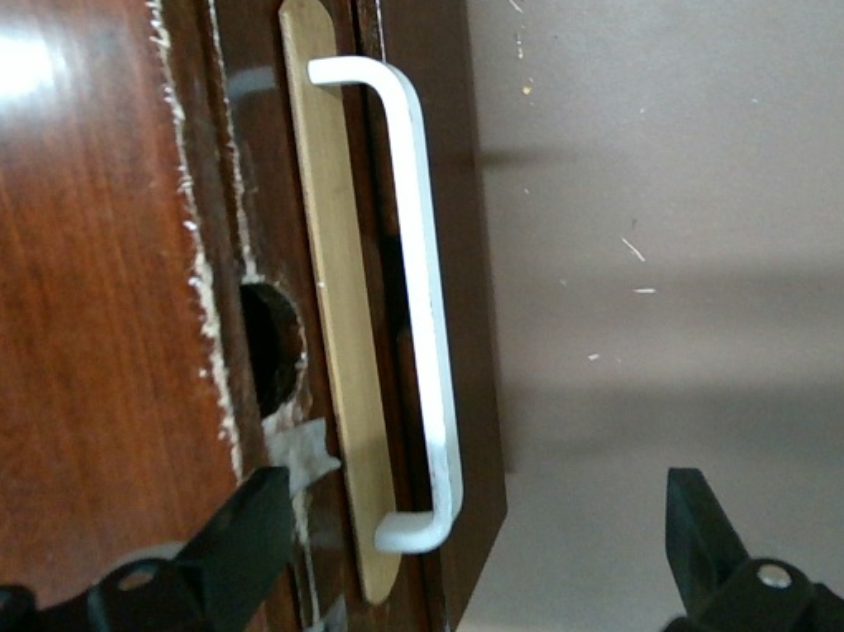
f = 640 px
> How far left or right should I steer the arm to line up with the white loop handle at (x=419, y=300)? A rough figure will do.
2 cm to the left
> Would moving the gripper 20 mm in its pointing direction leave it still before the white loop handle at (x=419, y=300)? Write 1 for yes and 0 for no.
1
